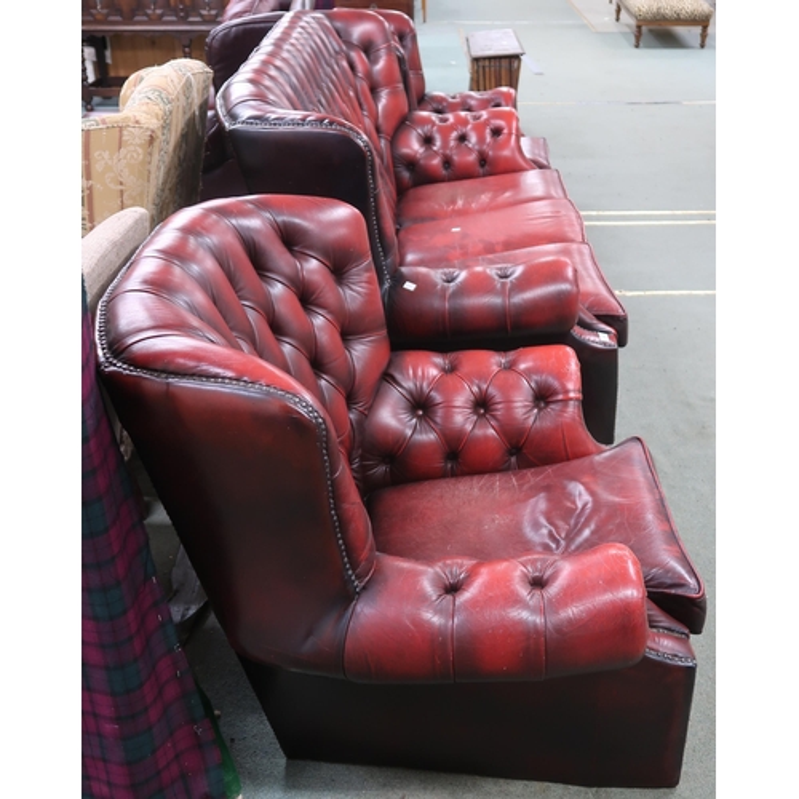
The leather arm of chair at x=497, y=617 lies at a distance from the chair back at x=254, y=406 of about 0.48 meters.
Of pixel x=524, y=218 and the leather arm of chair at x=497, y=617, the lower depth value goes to the leather arm of chair at x=497, y=617.
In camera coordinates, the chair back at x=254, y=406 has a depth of 1.80 meters.
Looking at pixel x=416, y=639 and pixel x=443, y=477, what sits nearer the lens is pixel x=416, y=639.
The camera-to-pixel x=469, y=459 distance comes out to 2.50 meters.
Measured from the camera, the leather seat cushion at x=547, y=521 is 2.30 meters away.
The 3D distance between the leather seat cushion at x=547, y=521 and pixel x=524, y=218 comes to 1.33 meters.
